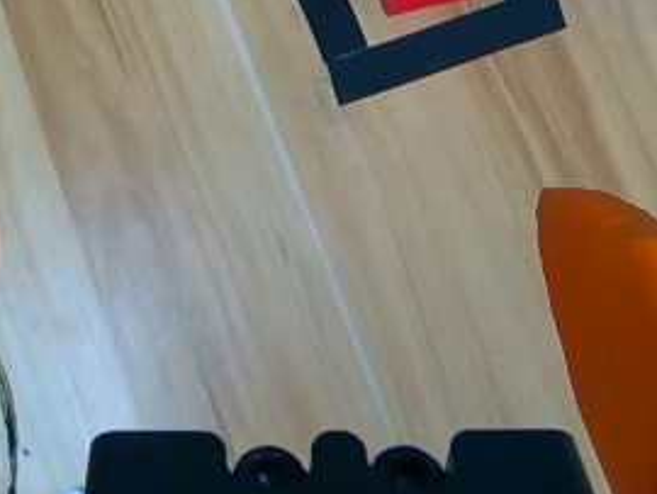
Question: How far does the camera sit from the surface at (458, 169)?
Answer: 39.6 cm

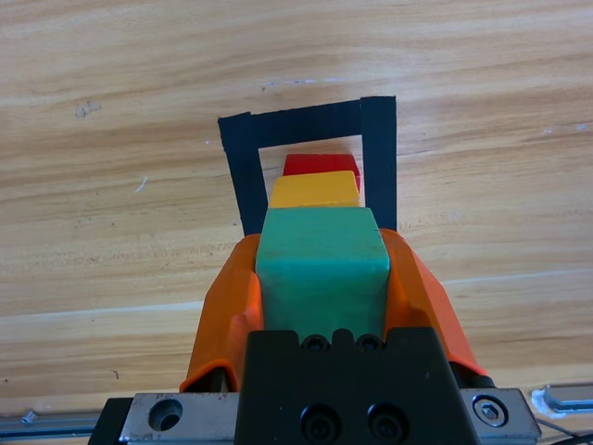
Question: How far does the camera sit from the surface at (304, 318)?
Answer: 11.5 cm

